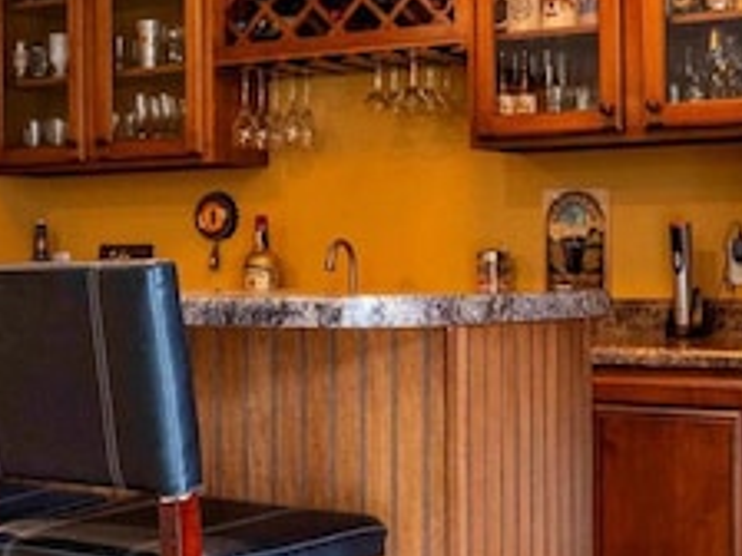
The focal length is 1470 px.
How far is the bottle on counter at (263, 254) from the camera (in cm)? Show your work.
Edge pixels: (258, 215), (262, 294)
Physical span ≈ 24.6 cm
Span in the image = √((262 - 258)² + (294 - 215)²) = 79 px
Distance from the camera = focal length × physical span / span in the image = 1470 × 24.6 / 79 = 457.7 cm
